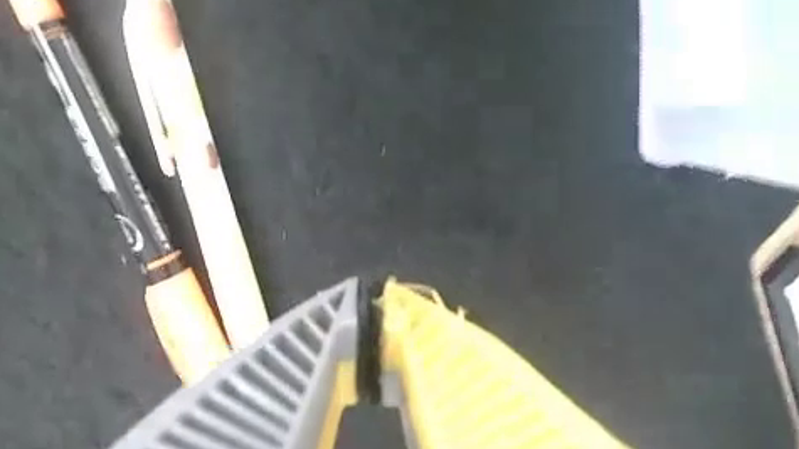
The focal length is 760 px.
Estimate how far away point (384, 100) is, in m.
0.21
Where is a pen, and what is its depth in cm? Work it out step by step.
Location: (160, 63)
Edge pixels: (158, 154), (213, 137)
Apparent size = √((213 - 158)² + (154 - 137)²) = 58 px
Physical size ≈ 1.6 cm
Distance from the camera = focal length · physical size / apparent size = 760 · 1.6 / 58 = 21.0 cm
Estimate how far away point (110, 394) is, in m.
0.22
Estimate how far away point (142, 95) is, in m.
0.21
